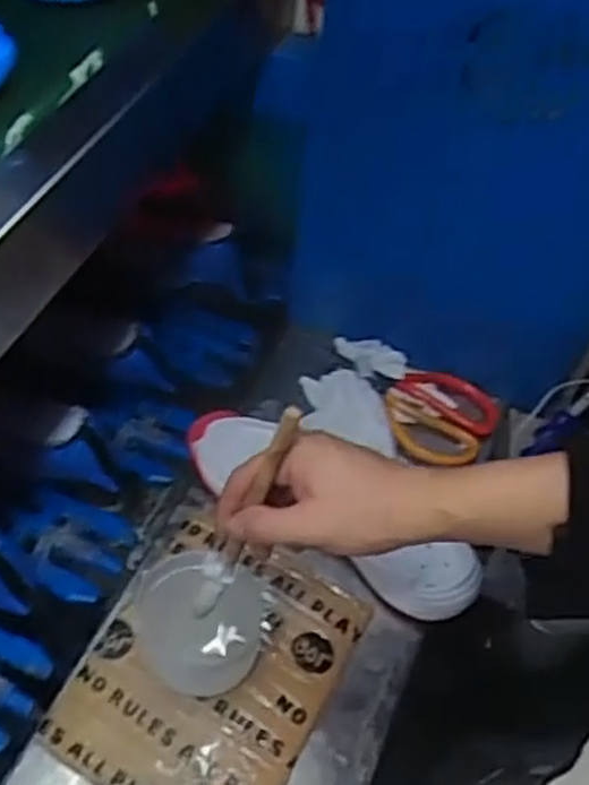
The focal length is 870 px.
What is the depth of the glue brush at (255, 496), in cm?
55.2
